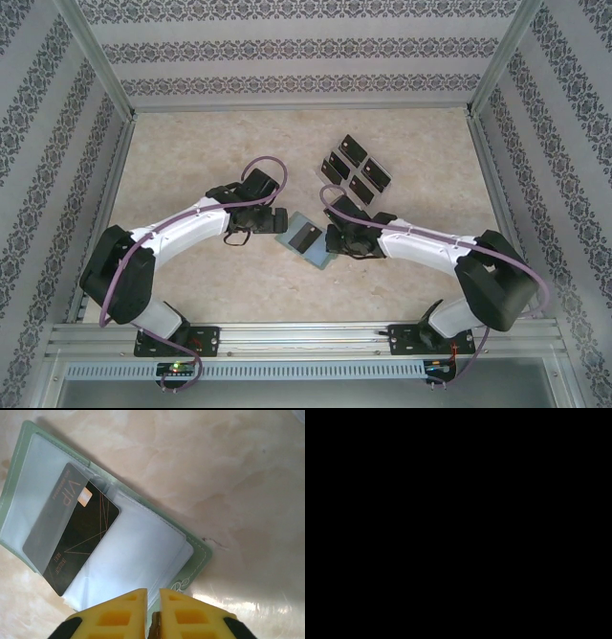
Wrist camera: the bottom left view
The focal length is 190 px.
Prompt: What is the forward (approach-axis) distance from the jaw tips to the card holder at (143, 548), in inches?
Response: About 1.5 inches along the axis.

